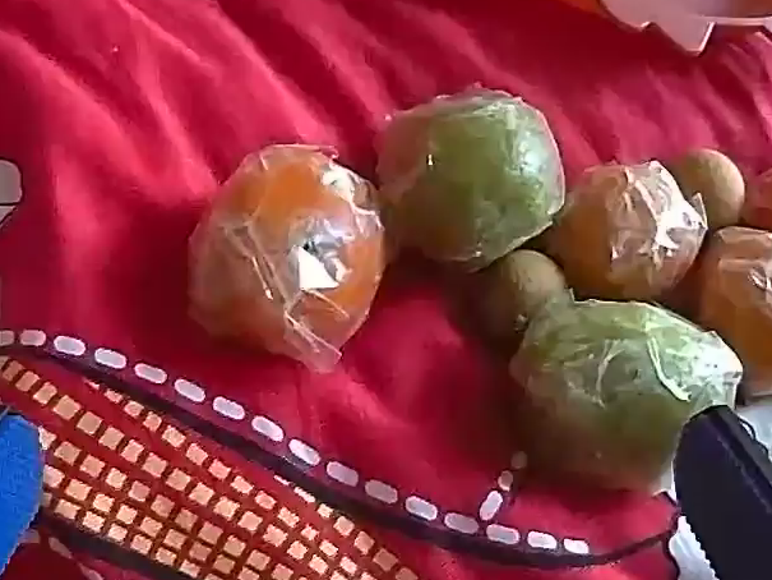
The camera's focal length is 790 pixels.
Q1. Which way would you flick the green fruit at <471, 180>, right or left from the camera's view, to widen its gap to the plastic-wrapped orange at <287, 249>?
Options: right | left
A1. right

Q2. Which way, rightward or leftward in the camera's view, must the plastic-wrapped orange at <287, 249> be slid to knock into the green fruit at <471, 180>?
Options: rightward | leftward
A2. rightward

